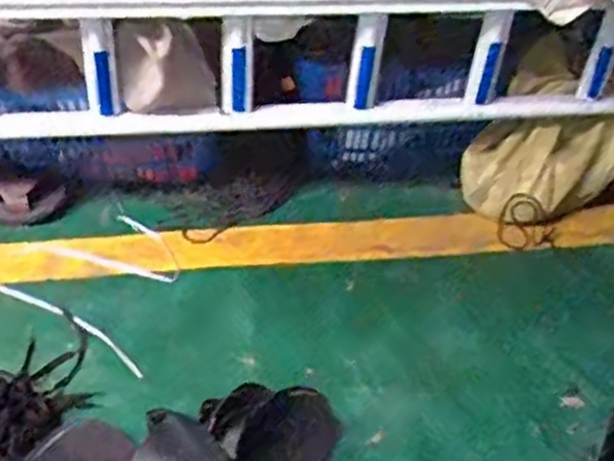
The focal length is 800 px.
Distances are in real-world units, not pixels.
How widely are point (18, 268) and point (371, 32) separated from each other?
73.8 cm

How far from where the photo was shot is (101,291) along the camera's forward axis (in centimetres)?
137.0

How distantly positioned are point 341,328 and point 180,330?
0.892 ft

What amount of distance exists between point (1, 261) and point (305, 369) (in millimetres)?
560

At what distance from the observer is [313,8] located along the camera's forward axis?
1.319m

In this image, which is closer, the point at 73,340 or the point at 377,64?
the point at 73,340

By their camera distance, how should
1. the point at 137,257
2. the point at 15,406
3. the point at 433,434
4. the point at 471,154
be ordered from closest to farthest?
the point at 15,406 → the point at 433,434 → the point at 137,257 → the point at 471,154

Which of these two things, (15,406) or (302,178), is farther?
(302,178)

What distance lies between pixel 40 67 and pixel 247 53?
354 millimetres

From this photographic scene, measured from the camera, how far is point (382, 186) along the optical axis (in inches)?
67.49

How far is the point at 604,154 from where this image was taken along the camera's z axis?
181.9 centimetres

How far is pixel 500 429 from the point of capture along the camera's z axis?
1.256 meters

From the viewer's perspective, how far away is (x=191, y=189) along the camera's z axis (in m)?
1.592

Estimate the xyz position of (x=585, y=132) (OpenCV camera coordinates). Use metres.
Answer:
(0.583, -0.205, 1.686)

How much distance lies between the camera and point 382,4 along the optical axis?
1577 mm

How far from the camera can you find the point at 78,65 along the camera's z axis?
1322 millimetres

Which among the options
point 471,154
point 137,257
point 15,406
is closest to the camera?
point 15,406

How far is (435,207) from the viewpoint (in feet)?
5.756

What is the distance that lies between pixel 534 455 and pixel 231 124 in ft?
2.552

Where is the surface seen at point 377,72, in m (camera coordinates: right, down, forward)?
(0.135, -0.303, 1.537)

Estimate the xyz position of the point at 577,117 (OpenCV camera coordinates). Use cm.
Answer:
(54.8, -23.0, 163.5)

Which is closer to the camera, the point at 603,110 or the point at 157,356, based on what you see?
the point at 157,356

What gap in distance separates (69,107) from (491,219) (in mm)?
892
